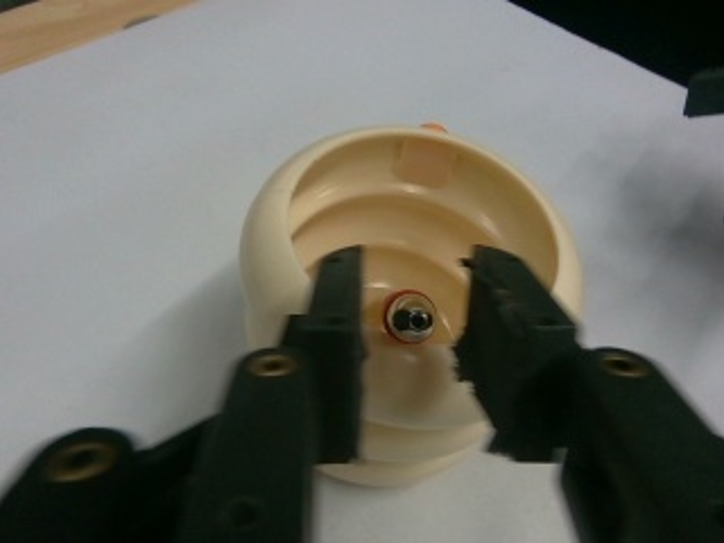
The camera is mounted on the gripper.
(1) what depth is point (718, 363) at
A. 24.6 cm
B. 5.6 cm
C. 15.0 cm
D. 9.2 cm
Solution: A
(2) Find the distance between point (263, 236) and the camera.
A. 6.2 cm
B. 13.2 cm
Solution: B
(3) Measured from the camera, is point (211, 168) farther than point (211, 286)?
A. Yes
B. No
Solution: A
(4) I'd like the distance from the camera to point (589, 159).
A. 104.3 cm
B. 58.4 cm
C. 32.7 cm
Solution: C
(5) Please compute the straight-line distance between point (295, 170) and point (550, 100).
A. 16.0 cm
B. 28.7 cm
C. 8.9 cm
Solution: B
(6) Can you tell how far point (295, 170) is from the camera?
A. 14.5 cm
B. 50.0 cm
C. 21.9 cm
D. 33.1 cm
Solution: A
